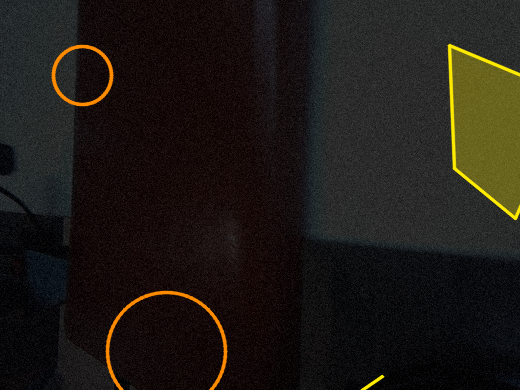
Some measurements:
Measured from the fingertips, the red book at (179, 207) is 0.059 m away.
